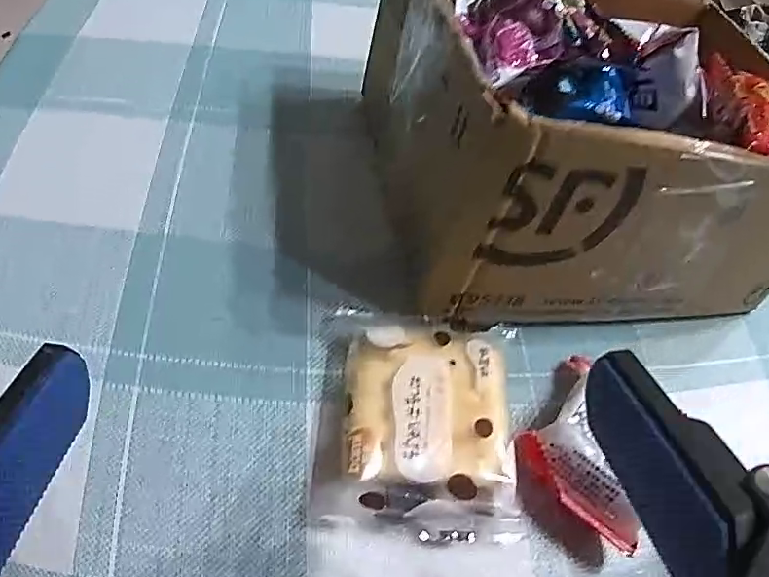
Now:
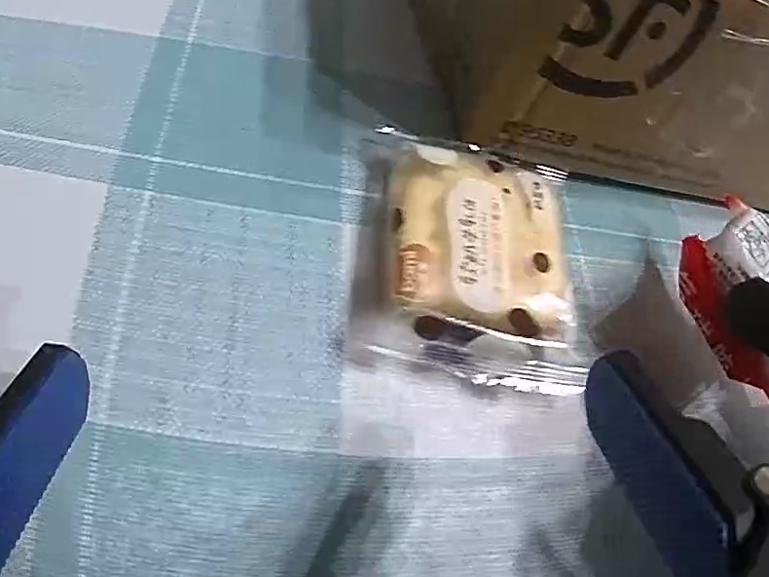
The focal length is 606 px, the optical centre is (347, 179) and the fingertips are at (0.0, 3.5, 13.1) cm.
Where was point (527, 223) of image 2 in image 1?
[471, 391]
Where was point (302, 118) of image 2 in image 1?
[268, 304]
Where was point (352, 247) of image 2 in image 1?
[315, 423]
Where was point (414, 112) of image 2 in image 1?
[373, 284]
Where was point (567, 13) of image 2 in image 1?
[493, 206]
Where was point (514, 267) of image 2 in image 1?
[456, 436]
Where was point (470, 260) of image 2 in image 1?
[413, 436]
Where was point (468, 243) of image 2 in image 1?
[412, 420]
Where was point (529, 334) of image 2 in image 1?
[467, 497]
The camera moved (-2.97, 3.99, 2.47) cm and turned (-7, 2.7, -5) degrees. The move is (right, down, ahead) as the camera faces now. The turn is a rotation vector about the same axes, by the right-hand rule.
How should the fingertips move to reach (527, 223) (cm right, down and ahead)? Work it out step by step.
In image 1: (471, 391)
Lens distortion: small
Without the rotation = (471, 391) rotated by (7, -2.7, 5) degrees = (423, 318)
Parallax in x = 423 - 527 = -104 px
Pixels from centre = 423 - 347 = 76 px
Depth = (focal length * move right - pixels from centre * move ahead) / parallax = (606 * (-2.97) - 76 * 2.47) / (-104) = (-1799.82 - 187.72) / (-104) = -1987.54 / (-104) = 19.1 cm
Right of the camera ≈ 5.9 cm
Down from the camera ≈ 1.4 cm
Offset = (right, down, depth) - fingertips = (5.9, 1.4, 19.1) - (0.0, 3.5, 13.1) = (5.9, -2.1, 6.0) cm
Would the fingertips close on that exact spot? no
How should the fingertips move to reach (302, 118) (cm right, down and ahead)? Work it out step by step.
In image 1: (268, 304)
Lens distortion: small
Without the rotation = (268, 304) rotated by (7, -2.7, 5) degrees = (233, 221)
Parallax in y = 221 - 118 = 103 px
Pixels from centre = 221 - 179 = 42 px
Depth = (focal length * move down - pixels from centre * move ahead) / parallax = (606 * 3.99 - 42 * 2.47) / 103 = (2417.94 - 103.74) / 103 = 2314.2 / 103 = 22.5 cm
Right of the camera = (x - centre x) * depth / focal length = (302 - 347) * 22.5 / 606 = -1.7 cm
Down from the camera = (y - centre y) * depth / focal length = (118 - 179) * 22.5 / 606 = -2.3 cm
Offset = (right, down, depth) - fingertips = (-1.7, -2.3, 22.5) - (0.0, 3.5, 13.1) = (-1.7, -5.8, 9.4) cm
Would the fingertips close on that exact spot? no
